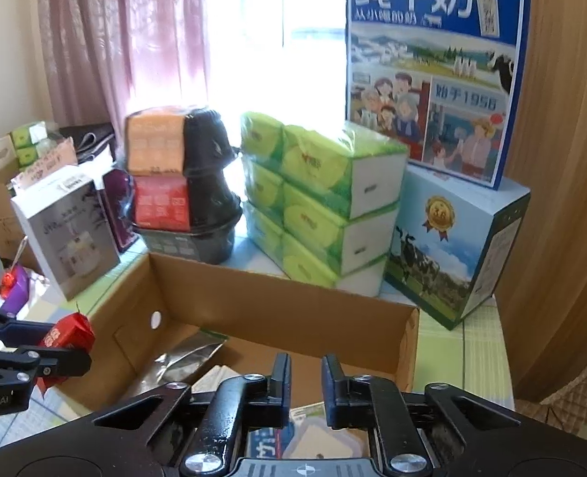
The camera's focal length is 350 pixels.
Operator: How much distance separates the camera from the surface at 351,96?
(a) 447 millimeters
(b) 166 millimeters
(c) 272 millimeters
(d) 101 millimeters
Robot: (a)
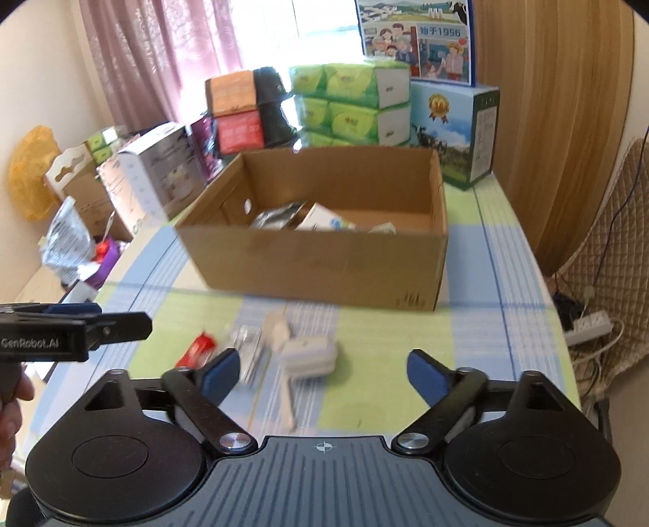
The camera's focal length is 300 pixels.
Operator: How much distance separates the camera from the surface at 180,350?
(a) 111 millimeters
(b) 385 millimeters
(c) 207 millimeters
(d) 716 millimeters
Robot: (b)
